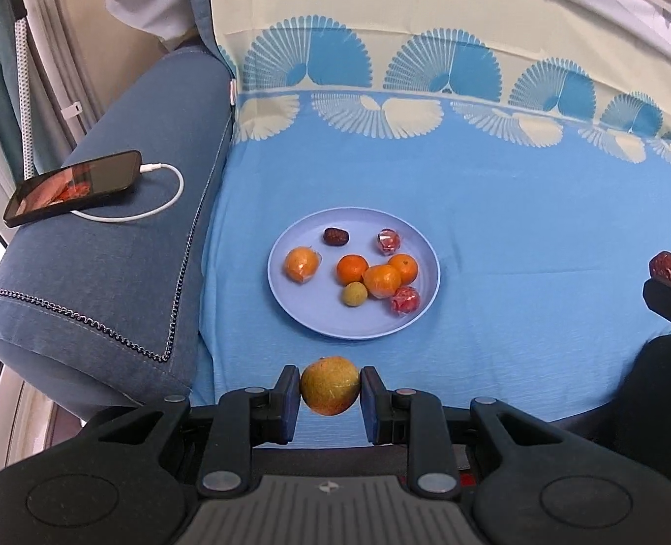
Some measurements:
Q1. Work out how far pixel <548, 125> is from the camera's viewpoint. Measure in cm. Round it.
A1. 70 centimetres

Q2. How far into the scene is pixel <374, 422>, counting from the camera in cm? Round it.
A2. 10 centimetres

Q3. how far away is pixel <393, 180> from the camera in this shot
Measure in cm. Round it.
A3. 57 centimetres

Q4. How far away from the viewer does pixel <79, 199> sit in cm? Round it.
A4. 29 centimetres

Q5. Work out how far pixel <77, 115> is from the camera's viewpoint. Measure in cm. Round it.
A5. 63 centimetres

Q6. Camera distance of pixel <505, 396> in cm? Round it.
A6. 34 centimetres

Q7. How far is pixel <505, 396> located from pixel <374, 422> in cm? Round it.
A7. 30 centimetres

